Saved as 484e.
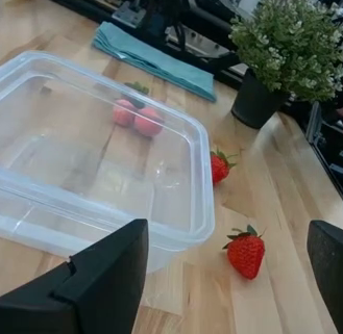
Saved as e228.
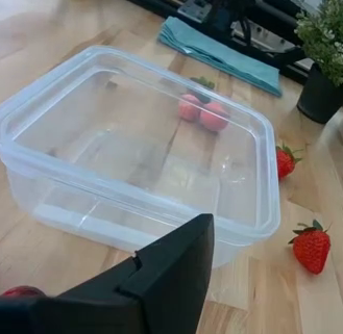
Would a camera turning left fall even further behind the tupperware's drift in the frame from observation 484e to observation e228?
Yes
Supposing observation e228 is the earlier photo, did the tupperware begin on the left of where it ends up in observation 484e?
No
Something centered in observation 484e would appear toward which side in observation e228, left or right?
Right
